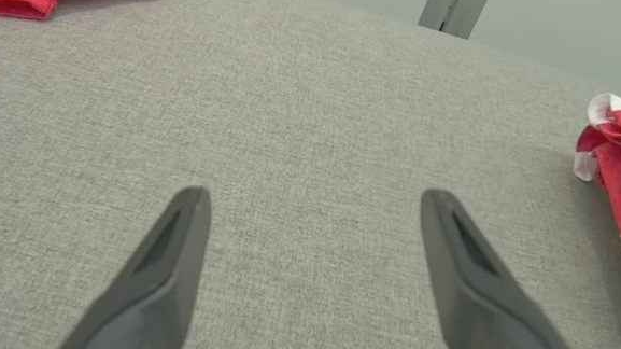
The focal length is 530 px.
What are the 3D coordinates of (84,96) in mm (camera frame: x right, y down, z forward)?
(-105, -37, 242)

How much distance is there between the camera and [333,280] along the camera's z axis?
0.654ft

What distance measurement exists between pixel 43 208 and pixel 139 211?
0.114ft

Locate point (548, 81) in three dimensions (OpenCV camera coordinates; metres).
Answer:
(0.180, -0.070, 0.397)

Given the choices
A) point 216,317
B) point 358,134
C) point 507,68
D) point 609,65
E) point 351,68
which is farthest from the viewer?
point 609,65

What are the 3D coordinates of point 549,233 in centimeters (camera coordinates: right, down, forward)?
(11.4, 2.8, 24.9)

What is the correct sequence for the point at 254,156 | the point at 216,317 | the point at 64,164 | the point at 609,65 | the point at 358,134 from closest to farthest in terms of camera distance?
the point at 216,317, the point at 64,164, the point at 254,156, the point at 358,134, the point at 609,65

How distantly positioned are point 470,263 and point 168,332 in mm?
49

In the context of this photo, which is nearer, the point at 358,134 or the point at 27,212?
the point at 27,212

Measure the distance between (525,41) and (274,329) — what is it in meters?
0.684

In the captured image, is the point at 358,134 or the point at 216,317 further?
the point at 358,134

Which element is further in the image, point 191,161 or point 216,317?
point 191,161

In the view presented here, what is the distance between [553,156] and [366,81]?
0.116m

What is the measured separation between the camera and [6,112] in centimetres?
22.3

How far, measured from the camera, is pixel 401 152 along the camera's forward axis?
268 mm

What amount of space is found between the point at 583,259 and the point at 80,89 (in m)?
0.248

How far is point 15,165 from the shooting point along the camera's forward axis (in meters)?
0.203

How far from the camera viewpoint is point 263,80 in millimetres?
286

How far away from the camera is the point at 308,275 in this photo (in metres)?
0.199

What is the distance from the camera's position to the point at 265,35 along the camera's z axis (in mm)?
331

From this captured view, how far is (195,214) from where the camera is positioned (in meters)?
0.095

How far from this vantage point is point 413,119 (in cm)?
29.5

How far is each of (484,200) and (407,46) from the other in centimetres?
16.1
